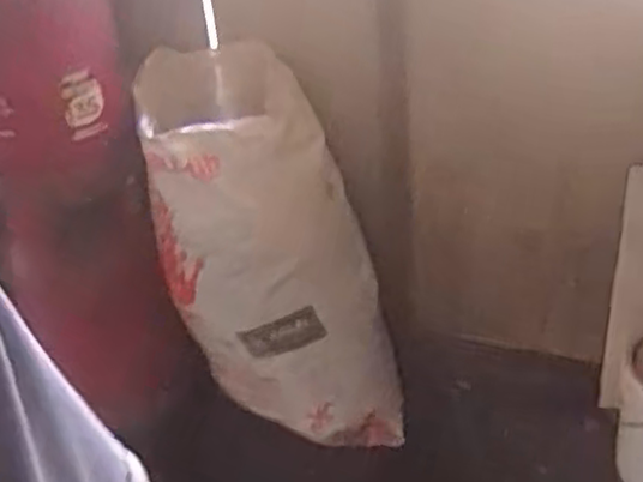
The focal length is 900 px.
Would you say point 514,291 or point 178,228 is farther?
point 514,291

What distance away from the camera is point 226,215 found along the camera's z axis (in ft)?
5.55

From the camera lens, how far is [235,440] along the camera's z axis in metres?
2.05

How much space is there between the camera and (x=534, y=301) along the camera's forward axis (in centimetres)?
207.0

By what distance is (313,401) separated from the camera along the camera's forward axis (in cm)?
178.0

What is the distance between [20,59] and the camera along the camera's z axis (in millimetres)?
1595

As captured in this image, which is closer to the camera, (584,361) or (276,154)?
(276,154)

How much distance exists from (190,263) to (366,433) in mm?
506

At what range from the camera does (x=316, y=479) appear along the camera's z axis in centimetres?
203.2

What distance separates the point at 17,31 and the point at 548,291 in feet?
4.00

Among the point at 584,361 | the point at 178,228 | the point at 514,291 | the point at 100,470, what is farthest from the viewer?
the point at 514,291

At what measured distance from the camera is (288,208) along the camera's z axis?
5.643 ft

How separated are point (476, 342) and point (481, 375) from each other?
80 mm

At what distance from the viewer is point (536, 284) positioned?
2066mm

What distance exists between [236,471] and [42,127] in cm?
87.1

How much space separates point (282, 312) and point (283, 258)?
10.4 centimetres

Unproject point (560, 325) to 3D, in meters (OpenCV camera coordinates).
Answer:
(0.523, 0.185, 1.957)

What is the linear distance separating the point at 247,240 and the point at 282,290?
0.12 meters

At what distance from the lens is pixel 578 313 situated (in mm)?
1916

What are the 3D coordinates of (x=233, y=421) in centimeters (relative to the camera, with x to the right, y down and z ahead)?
(-19.8, 40.5, 202.6)

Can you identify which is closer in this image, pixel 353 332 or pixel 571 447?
pixel 353 332

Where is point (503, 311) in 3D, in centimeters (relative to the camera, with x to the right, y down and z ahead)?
(43.2, 16.7, 213.1)

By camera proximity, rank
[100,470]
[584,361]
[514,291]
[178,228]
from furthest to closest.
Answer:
[514,291], [584,361], [178,228], [100,470]
